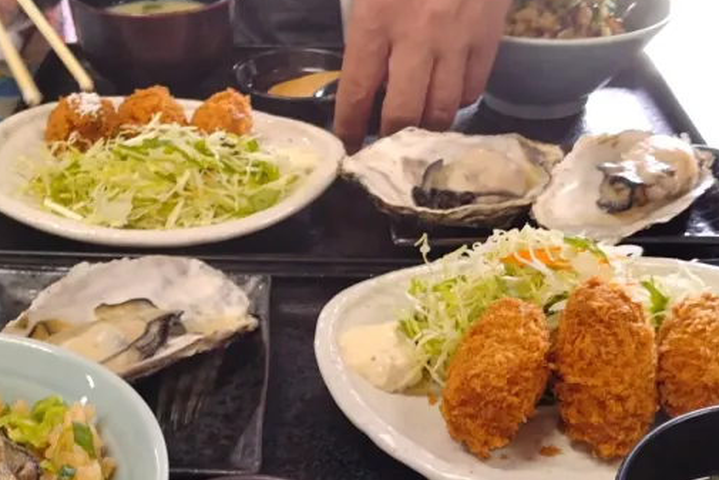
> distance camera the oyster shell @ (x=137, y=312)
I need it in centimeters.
About 61.0 centimetres.
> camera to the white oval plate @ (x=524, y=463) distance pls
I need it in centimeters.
About 54.8 centimetres.
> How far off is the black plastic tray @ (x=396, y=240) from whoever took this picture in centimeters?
About 68.6 centimetres.
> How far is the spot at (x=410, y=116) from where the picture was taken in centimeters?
About 76.8 centimetres.
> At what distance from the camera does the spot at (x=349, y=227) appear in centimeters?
About 72.6 centimetres.
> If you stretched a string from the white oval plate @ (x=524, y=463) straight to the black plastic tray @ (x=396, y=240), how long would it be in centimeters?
About 17.4 centimetres.
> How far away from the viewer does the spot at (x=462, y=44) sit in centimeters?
About 74.5 centimetres.
